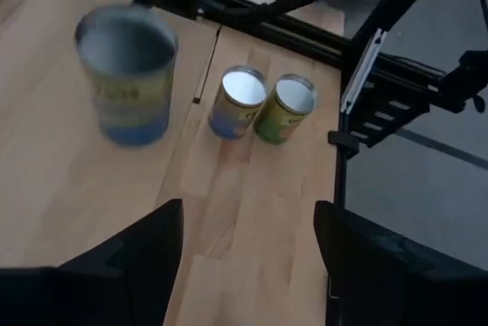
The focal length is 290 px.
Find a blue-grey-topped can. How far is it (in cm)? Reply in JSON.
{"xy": [126, 42], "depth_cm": 20.9}
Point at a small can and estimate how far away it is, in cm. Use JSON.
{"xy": [240, 96], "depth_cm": 39.5}
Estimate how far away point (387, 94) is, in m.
0.63
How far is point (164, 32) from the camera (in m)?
0.22
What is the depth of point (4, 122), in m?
0.25
